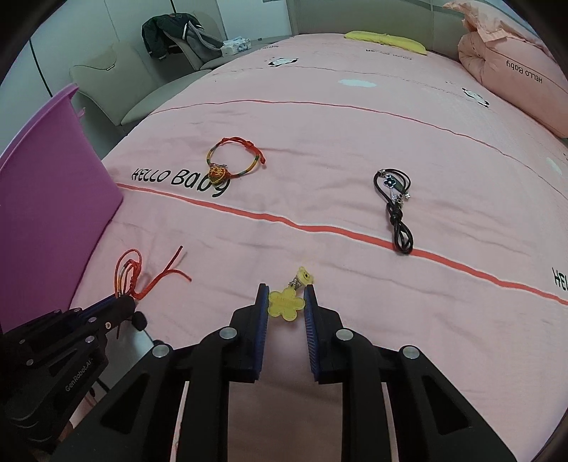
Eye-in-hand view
> The yellow flower charm seen at (286, 304) and the spot at (402, 292): which of them is farther from the lens? Answer in a sentence.
Of the yellow flower charm seen at (286, 304) and the spot at (402, 292), the more remote from the camera is the spot at (402, 292).
> The heart charm seen at (218, 174) and the spot at (300, 114): which of them is farther from the lens? Answer in a sentence.
Of the heart charm seen at (218, 174) and the spot at (300, 114), the more remote from the camera is the spot at (300, 114).
> The pink bedspread seen at (320, 149) and the spot at (397, 326): which of them is farther from the lens? Answer in a sentence.
Of the pink bedspread seen at (320, 149) and the spot at (397, 326), the more remote from the camera is the pink bedspread seen at (320, 149).
> The spot at (191, 273) and the spot at (279, 93): which of them is farther from the lens? Answer in a sentence.
Of the spot at (191, 273) and the spot at (279, 93), the more remote from the camera is the spot at (279, 93).
> Kindly provide the distance between the yellow flower charm seen at (286, 304) and the spot at (279, 93). Reply in plain English.
Straight-line distance, the yellow flower charm seen at (286, 304) to the spot at (279, 93): 37.3cm.
> I want to know how far the spot at (194, 258) is from the camera. Answer in a sentence.
The spot at (194, 258) has a depth from the camera of 16.8cm.
